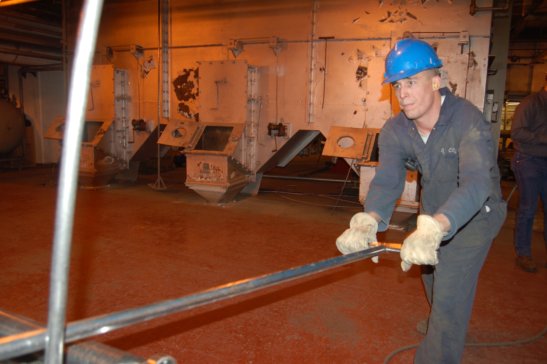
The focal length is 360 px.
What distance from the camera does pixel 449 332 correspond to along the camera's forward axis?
1.55 metres

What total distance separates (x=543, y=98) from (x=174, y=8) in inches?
190

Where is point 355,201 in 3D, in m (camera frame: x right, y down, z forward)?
(1.18, 0.28, 5.18)

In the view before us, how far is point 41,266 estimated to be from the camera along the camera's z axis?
2.77m

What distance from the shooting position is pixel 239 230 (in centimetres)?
375

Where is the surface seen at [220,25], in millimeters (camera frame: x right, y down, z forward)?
(-756, -2240, 5188)

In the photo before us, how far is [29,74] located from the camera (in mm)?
7863

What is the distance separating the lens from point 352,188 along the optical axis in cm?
598

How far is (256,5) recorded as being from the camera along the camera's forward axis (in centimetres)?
496

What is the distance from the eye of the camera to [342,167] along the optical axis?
795 centimetres

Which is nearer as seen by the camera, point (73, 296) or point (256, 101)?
point (73, 296)

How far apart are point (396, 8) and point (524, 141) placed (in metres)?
2.31

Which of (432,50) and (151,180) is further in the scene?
(151,180)

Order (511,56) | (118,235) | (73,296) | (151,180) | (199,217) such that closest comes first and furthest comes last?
(73,296) → (118,235) → (199,217) → (151,180) → (511,56)

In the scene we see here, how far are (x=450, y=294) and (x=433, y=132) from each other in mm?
712

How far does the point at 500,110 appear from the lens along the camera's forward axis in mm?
4648

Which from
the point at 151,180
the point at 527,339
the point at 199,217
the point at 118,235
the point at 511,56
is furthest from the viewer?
the point at 511,56

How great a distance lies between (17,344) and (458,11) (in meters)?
4.84

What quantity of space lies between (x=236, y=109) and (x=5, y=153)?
5652 mm

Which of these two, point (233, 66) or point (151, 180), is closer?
point (233, 66)

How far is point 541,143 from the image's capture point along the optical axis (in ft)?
9.30

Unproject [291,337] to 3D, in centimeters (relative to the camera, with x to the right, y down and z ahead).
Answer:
(10, 84, 197)

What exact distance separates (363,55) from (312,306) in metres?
3.35
